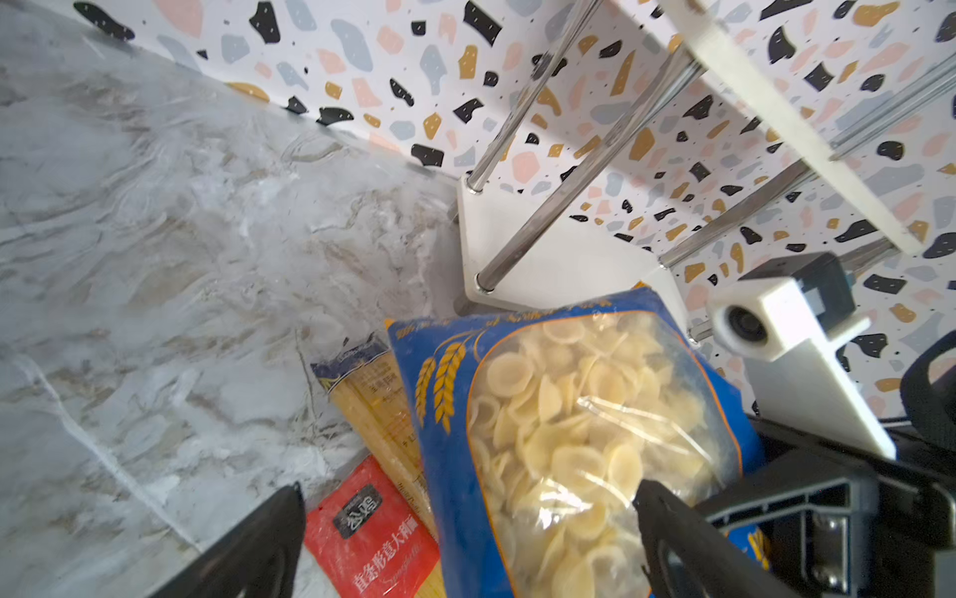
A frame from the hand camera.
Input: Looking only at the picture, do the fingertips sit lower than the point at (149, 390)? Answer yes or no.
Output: Yes.
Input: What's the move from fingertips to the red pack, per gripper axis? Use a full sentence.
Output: I'd say 0.08 meters to the left, 0.18 meters down and 0.10 meters forward.
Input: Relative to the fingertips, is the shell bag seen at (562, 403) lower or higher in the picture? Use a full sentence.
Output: The shell bag seen at (562, 403) is higher in the picture.
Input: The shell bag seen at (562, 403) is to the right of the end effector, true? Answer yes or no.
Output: yes
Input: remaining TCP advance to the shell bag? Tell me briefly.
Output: That'd be 0.06 meters.
